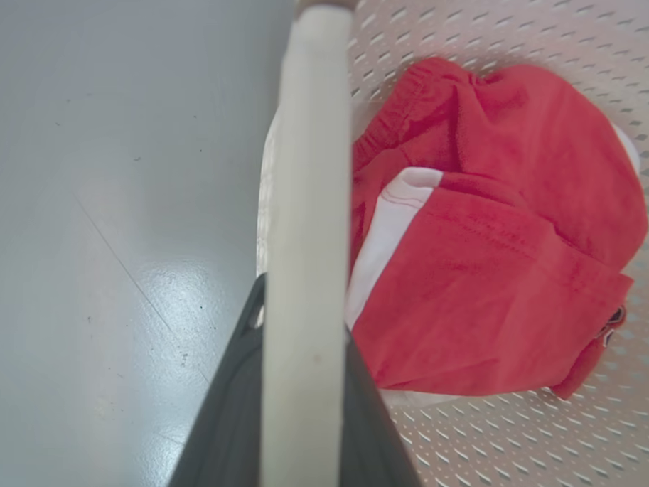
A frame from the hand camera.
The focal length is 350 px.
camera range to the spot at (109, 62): 18.5 cm
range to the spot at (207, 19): 19.5 cm
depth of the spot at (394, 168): 17.0 cm
